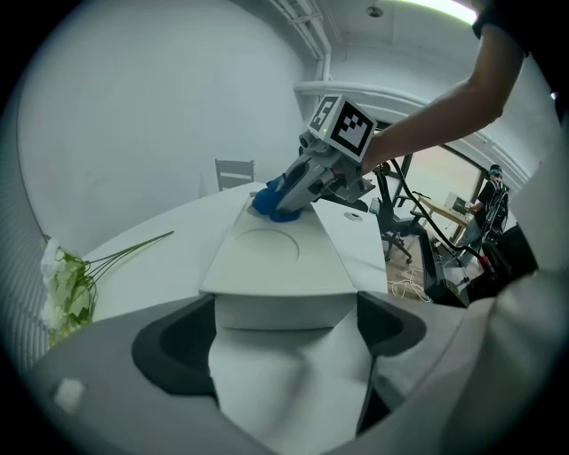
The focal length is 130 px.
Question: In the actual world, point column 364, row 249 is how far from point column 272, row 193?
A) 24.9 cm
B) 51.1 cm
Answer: A

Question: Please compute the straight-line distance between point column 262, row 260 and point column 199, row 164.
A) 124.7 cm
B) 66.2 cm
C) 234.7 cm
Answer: A

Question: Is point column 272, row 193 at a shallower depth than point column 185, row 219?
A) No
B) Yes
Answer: B

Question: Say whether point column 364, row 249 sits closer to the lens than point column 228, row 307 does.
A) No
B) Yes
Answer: A

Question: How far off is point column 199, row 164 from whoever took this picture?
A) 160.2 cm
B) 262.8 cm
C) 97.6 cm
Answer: C

